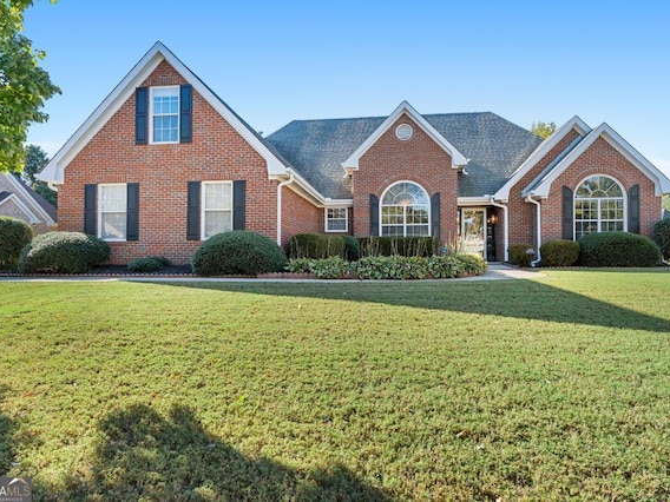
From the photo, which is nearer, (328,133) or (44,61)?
(44,61)

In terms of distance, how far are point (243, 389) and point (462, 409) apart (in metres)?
1.91

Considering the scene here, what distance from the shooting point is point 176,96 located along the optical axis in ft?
42.4

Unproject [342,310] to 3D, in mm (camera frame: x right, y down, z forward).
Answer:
(118, 907, 5950)

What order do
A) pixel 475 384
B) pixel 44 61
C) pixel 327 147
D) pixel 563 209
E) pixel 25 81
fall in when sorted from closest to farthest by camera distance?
pixel 475 384
pixel 25 81
pixel 44 61
pixel 563 209
pixel 327 147

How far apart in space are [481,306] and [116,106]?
42.8 feet

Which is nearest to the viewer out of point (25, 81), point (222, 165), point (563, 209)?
point (25, 81)

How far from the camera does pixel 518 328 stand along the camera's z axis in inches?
200

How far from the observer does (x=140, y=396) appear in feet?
11.3

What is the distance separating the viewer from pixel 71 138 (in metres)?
12.9

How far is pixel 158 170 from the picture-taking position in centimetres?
1291

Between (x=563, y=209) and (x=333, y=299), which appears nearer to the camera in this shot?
(x=333, y=299)

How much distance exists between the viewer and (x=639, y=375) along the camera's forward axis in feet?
12.1

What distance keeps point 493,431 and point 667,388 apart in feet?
6.01

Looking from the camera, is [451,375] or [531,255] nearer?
[451,375]

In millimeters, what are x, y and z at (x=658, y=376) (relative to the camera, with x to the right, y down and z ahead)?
(3036, 1177, 3671)

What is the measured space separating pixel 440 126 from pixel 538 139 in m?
4.79

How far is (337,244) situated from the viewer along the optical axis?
13.4m

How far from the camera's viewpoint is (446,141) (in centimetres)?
1575

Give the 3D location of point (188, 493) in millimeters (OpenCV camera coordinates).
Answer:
(-904, 1493, 2404)

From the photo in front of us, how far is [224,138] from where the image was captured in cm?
1272

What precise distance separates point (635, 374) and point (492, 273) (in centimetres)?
807

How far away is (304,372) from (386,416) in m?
0.99
